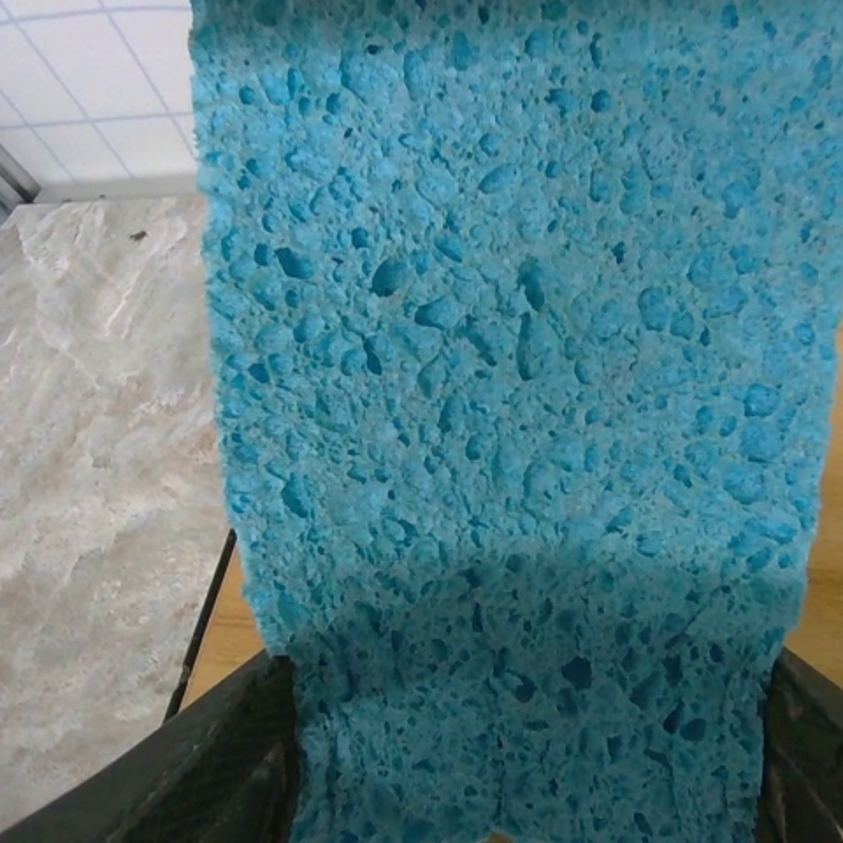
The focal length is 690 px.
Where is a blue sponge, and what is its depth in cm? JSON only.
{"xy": [527, 244], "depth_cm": 7.4}
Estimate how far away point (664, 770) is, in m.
0.09
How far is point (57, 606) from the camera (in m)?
0.35
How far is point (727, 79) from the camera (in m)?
0.07
